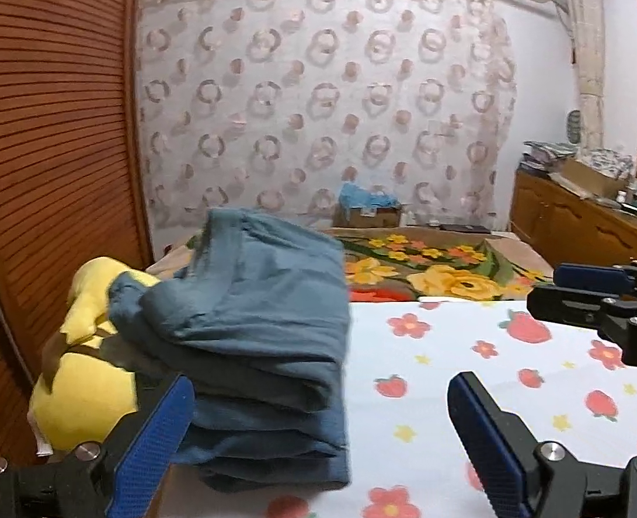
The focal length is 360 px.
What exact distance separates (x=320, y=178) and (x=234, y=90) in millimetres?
730

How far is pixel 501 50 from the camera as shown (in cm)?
178.7

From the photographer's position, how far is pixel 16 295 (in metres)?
0.50

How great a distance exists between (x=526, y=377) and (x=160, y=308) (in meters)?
0.38

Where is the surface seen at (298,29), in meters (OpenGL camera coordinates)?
(-0.115, 1.299, -1.744)

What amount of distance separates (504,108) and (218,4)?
5.978 feet

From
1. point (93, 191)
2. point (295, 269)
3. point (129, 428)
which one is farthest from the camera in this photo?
point (93, 191)

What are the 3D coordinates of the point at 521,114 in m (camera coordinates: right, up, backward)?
(1.309, 0.967, -1.952)

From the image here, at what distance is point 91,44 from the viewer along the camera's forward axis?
0.70m

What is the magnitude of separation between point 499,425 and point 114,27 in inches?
48.52

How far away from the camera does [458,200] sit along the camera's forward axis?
7.070ft

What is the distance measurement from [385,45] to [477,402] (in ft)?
7.10

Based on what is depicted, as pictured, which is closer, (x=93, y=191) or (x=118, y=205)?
(x=93, y=191)

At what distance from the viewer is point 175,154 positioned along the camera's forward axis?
77.67 inches

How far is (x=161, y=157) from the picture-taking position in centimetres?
197.4

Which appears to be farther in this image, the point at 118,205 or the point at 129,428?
the point at 118,205

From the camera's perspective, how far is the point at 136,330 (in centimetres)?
20.8

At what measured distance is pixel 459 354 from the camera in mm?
393

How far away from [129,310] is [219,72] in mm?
1985

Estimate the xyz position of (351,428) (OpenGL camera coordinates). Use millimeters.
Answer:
(29, -149, -294)

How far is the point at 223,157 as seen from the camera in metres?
2.01

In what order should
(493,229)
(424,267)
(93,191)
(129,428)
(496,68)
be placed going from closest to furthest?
(129,428) → (93,191) → (424,267) → (496,68) → (493,229)
